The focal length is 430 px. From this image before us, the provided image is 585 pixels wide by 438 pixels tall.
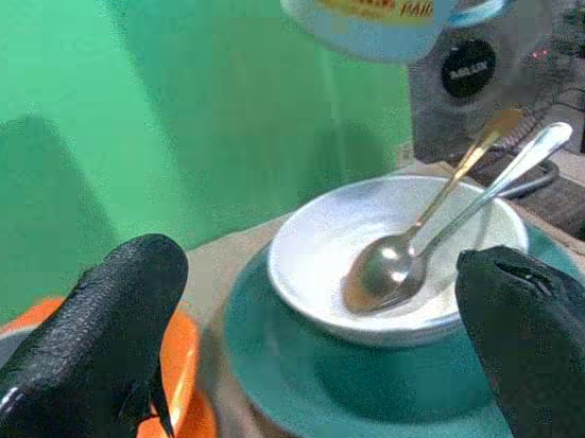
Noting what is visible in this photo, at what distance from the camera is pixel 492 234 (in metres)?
0.270

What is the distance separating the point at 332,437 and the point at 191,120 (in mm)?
282

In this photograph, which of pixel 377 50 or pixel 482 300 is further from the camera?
pixel 377 50

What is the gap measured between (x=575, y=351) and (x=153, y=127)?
368 millimetres

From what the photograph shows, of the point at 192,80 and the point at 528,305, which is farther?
the point at 192,80

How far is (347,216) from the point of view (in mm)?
329

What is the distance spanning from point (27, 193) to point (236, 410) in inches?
10.45

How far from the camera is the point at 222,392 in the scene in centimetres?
28.5

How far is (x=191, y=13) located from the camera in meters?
0.345

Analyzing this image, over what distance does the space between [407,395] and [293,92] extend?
0.891 feet

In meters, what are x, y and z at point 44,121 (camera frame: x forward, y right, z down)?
(0.351, -0.206, -0.081)

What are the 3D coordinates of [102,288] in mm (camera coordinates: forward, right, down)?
(69, -31, 11)

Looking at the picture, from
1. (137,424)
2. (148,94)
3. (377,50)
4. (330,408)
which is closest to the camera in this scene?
(137,424)

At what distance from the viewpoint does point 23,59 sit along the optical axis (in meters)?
0.328

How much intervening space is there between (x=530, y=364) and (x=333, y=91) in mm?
365

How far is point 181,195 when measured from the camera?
413mm

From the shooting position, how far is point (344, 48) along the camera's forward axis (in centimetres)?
18.6

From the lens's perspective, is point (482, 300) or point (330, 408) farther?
point (330, 408)

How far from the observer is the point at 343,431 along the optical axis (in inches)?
8.68

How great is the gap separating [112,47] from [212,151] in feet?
0.391

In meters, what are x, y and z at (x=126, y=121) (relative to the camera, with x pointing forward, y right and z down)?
(0.369, -0.144, -0.084)

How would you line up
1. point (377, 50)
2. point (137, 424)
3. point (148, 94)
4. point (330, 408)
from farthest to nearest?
point (148, 94) > point (330, 408) > point (377, 50) > point (137, 424)

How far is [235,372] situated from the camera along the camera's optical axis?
25.9cm
